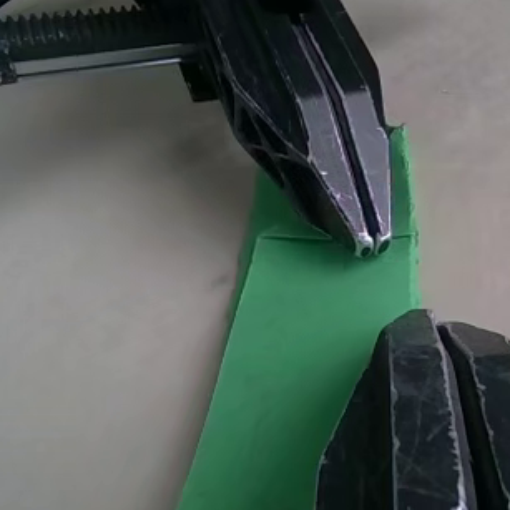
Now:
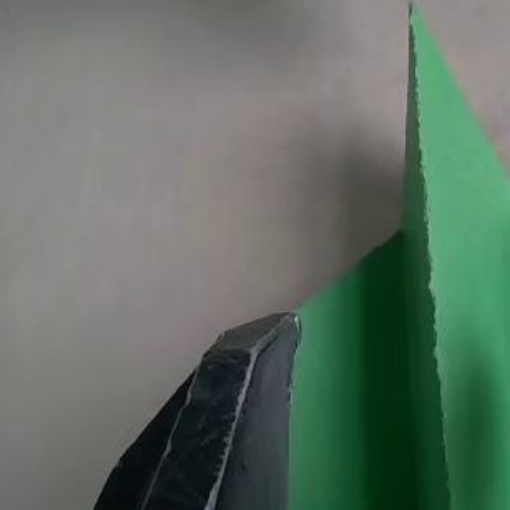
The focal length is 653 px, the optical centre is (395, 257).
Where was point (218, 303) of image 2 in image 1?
[157, 240]
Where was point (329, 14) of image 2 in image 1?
hidden
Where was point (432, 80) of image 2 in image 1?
moved
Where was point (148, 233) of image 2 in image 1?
[88, 192]
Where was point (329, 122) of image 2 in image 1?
hidden
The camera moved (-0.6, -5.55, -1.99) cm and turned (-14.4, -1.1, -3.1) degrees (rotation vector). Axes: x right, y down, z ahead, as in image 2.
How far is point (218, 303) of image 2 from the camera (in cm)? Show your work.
In image 1: (157, 240)
Lens distortion: small
Without the rotation = (157, 240) rotated by (14.4, 1.1, 3.1) degrees = (167, 59)
Disparity in y = 59 - 303 = -244 px
Pixels from centre = 59 - 257 = -198 px
Depth = (focal length * move down - pixels from centre * move ahead) / disparity = (653 * (-5.55) - (-198) * (-1.99)) / (-244) = (-3624.15 - 394.02) / (-244) = -4018.17 / (-244) = 16.5 cm
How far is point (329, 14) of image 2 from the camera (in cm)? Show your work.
In image 1: hidden, so can't triangulate
Estimated depth ≈ 20.2 cm
